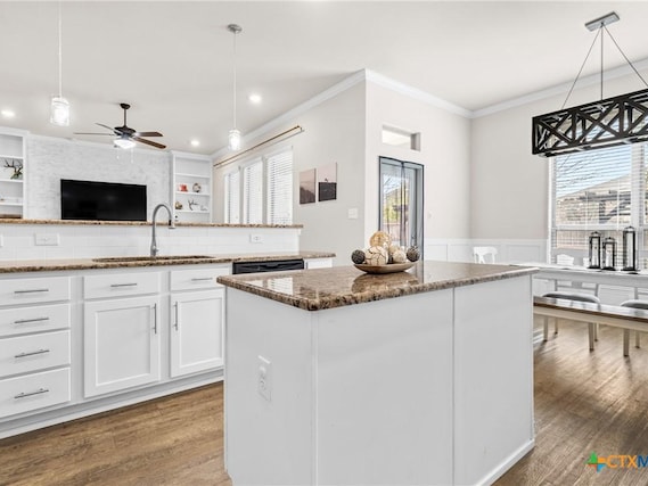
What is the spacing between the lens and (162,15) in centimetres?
299

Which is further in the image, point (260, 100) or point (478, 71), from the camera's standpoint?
point (260, 100)

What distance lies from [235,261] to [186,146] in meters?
5.64

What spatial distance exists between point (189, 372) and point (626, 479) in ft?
7.94

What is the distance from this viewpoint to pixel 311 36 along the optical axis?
3339 millimetres

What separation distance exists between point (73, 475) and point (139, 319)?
0.87m

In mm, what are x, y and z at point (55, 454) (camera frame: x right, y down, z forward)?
(-1330, 1048, 1721)

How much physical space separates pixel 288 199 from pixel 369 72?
7.16ft

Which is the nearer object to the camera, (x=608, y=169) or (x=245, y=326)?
(x=245, y=326)

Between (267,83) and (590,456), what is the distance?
4435 millimetres

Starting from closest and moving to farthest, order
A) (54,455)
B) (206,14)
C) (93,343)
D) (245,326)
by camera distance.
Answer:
(245,326)
(54,455)
(93,343)
(206,14)

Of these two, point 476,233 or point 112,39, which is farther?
point 476,233

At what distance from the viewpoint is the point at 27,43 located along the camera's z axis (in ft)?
11.1

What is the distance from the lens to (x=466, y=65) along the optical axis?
391 cm

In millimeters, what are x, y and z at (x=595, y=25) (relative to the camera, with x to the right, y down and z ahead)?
(2399, -1926, 3151)

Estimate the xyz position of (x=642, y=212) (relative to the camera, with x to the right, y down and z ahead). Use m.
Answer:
(3.56, -0.34, 3.98)

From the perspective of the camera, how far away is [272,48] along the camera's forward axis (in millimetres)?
3522

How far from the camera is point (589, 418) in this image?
206cm

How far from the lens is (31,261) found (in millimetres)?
2220

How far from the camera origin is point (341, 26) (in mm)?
3186

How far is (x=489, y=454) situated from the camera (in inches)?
59.7

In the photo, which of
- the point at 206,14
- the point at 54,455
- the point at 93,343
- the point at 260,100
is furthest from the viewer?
the point at 260,100

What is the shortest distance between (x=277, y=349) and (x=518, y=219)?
16.0 feet
